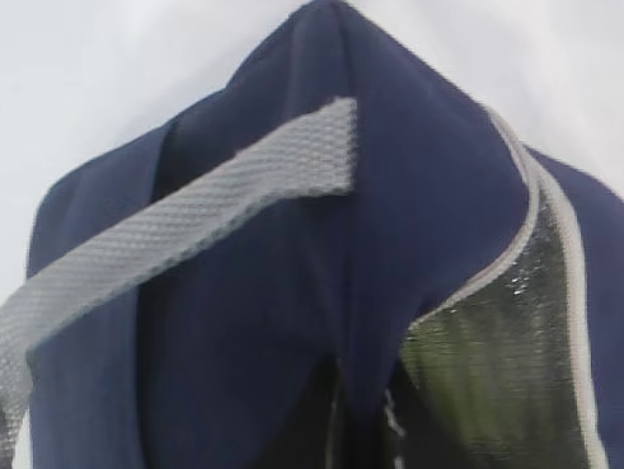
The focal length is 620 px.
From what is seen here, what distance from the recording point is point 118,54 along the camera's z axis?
38.4 centimetres

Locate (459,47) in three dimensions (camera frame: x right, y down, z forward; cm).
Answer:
(10.8, -13.7, 45.5)

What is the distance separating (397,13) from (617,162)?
0.648 ft

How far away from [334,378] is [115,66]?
1.068 ft

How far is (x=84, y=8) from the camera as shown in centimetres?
38.9

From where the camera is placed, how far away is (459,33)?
45.9cm

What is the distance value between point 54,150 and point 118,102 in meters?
0.046

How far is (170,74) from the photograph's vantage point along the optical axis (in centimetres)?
38.8

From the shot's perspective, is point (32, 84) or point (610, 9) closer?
point (32, 84)

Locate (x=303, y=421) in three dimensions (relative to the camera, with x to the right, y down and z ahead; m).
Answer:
(-0.001, 0.027, 0.091)

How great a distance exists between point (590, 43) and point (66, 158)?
396 millimetres

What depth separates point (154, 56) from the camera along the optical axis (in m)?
0.389

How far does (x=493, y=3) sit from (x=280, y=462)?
0.469m

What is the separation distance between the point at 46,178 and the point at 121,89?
0.227 ft

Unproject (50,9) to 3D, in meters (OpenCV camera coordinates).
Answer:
(-0.154, -0.133, 0.383)

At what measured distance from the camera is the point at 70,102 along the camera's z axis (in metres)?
0.366

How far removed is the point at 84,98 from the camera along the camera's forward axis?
0.369 meters

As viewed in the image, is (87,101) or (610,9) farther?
(610,9)

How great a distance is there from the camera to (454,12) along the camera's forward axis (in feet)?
1.522

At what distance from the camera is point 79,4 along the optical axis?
1.276 ft
